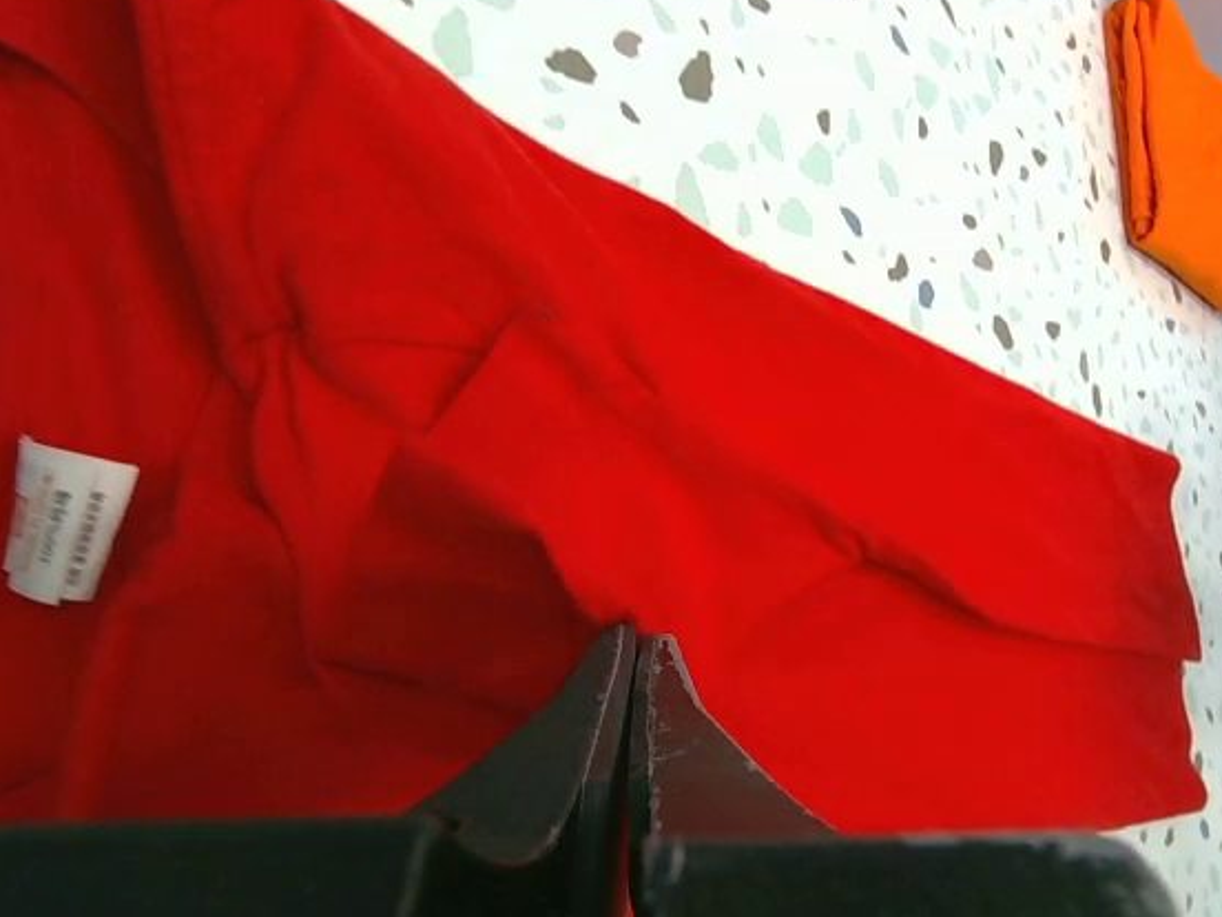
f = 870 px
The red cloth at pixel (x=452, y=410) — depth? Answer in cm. Around 20.5 cm.
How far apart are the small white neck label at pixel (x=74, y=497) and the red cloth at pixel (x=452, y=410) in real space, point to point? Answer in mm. ~80 mm
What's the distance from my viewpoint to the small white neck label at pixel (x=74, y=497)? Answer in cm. Somewhere near 14.7 cm.
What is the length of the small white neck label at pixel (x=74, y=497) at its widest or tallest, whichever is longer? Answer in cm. Looks like 2.6 cm.
